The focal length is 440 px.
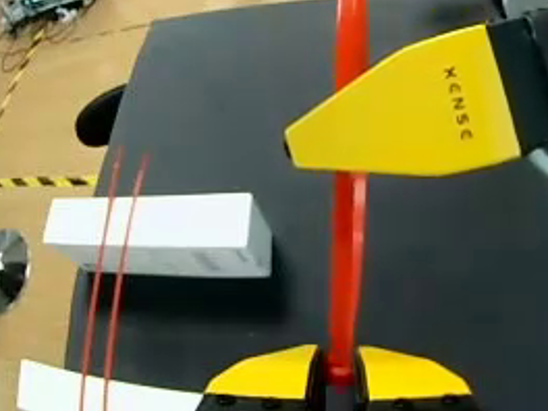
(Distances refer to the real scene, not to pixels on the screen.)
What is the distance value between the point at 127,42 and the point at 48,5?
0.788m

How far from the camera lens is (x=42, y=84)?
2.108 metres

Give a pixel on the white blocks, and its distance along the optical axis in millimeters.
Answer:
[162, 231], 483 millimeters

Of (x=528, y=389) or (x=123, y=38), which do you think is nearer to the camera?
(x=528, y=389)

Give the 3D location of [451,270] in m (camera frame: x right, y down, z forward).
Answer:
(0.214, 0.084, 0.504)

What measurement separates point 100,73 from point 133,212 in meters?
1.808

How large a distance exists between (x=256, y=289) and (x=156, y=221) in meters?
0.152

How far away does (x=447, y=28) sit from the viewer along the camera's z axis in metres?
0.678

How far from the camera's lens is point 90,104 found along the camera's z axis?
935mm

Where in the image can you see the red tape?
(343, 250)

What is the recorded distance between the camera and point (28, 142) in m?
1.923

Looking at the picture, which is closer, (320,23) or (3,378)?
(320,23)

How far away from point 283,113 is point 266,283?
0.266 metres

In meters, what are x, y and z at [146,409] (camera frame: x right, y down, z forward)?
(-0.133, 0.204, 0.395)

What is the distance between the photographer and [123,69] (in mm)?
2007

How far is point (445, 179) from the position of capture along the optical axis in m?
0.558

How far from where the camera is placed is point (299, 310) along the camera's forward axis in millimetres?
526

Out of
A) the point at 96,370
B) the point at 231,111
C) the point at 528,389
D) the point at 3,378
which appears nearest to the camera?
the point at 528,389

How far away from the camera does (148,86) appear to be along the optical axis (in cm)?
75.3
